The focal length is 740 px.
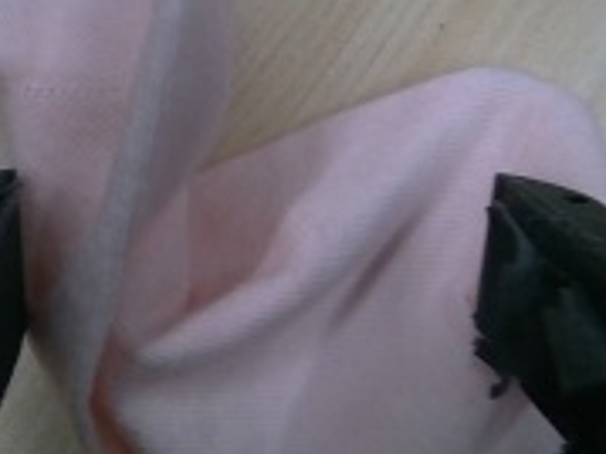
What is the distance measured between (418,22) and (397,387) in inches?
2.58

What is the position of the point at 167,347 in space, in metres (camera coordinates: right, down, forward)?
(-0.017, 0.015, 0.088)

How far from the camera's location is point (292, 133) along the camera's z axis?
12.1cm

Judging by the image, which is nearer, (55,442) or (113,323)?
(113,323)

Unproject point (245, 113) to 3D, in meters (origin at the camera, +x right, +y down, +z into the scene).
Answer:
(-0.010, -0.019, 0.123)

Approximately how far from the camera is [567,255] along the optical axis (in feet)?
0.27

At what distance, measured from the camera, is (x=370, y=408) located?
9.4cm

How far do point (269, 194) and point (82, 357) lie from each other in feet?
0.11

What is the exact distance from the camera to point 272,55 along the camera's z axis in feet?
0.41

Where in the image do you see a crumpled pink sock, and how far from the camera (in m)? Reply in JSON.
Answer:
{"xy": [269, 357], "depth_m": 0.093}

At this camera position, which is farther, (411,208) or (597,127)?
(597,127)

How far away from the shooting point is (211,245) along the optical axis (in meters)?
0.10

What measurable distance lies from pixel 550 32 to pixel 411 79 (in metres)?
0.03

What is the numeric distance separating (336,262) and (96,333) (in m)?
0.03

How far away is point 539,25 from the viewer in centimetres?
13.2

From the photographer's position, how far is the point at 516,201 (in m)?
0.09

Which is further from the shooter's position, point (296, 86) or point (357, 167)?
point (296, 86)

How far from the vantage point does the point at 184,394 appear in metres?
0.09
